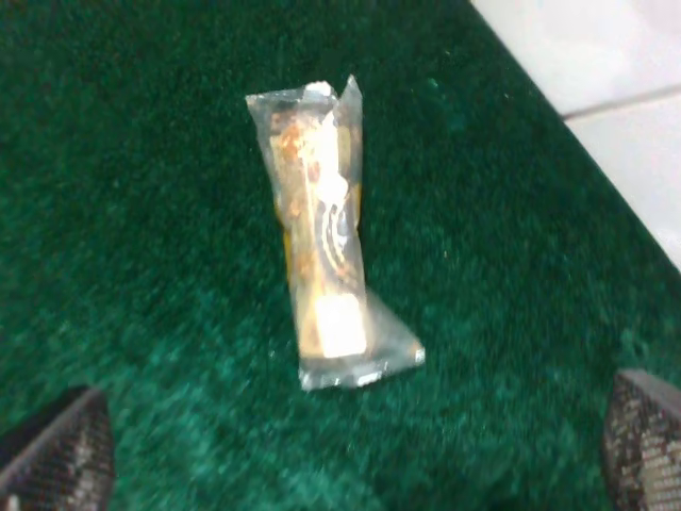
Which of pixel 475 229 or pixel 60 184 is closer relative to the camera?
pixel 60 184

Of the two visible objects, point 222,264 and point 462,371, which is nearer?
point 222,264

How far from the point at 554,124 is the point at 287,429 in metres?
0.203

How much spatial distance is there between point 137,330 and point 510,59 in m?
0.220

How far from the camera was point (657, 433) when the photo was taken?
96mm

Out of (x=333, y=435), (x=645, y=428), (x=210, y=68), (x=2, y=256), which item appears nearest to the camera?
(x=645, y=428)

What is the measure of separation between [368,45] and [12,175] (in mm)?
164

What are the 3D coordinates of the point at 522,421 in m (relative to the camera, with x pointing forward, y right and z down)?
(0.336, 0.093, 0.085)

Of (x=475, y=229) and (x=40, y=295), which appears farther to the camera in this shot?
(x=475, y=229)

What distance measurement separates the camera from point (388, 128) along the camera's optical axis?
308 mm

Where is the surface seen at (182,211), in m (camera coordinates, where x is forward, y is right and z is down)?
(0.281, -0.069, -0.020)

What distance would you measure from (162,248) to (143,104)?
61 millimetres

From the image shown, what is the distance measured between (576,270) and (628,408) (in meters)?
0.249

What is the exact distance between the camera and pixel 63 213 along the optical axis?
26.8cm

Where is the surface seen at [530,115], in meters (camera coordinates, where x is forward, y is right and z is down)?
(0.331, 0.095, -0.071)

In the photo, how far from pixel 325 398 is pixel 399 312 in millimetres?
54

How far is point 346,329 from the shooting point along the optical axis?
0.272 metres

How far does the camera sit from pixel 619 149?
1.061ft

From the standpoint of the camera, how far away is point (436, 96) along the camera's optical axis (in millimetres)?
315

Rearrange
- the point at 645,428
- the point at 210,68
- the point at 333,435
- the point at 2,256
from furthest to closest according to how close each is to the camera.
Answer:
the point at 333,435 > the point at 210,68 > the point at 2,256 > the point at 645,428

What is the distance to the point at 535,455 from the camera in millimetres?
339

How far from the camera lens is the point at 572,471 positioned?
1.136 ft

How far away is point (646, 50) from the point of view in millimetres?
266
